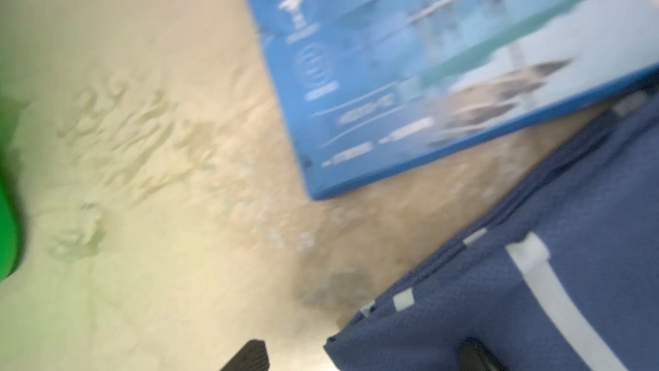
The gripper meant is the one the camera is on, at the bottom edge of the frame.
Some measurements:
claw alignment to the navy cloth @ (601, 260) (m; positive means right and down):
+0.077, -0.035
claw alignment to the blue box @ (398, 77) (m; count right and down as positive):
+0.010, -0.085
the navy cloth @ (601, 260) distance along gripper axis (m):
0.008
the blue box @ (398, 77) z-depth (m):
0.083
